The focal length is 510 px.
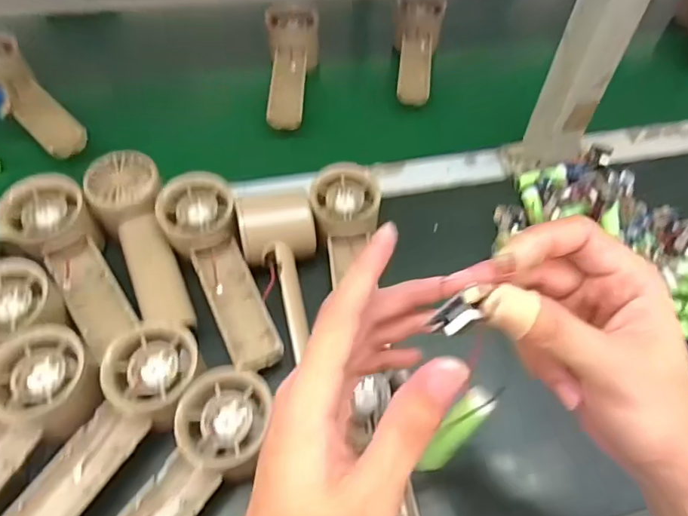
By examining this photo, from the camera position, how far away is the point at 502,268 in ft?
0.661

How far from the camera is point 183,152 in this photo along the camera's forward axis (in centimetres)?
72.7

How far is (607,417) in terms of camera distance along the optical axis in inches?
8.01

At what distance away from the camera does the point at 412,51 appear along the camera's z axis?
1.795 feet

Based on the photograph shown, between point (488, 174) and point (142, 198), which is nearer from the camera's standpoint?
point (142, 198)

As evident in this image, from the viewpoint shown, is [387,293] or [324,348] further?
[387,293]

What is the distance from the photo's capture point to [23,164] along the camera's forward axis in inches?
19.50

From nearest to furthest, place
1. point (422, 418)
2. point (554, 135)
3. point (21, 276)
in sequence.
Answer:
point (422, 418)
point (21, 276)
point (554, 135)

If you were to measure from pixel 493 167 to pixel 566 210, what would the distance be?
0.083m

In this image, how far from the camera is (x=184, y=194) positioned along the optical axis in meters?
0.409

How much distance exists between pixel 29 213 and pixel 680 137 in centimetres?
64.2

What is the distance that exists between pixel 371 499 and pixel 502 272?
9.9cm

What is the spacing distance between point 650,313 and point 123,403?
0.300 metres

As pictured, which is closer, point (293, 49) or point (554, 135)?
point (554, 135)

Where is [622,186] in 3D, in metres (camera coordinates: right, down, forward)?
(0.263, -0.067, 0.455)

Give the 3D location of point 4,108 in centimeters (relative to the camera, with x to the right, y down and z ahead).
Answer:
(-30.3, -13.5, 48.1)

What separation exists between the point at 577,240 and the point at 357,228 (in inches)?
8.65

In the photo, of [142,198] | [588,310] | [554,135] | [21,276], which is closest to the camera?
[588,310]

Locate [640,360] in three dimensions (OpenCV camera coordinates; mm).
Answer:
(120, 41, 196)

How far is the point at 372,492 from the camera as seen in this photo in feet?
0.588

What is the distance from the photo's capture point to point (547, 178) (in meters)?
0.463

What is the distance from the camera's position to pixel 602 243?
0.207m

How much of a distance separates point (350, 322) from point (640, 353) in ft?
0.388
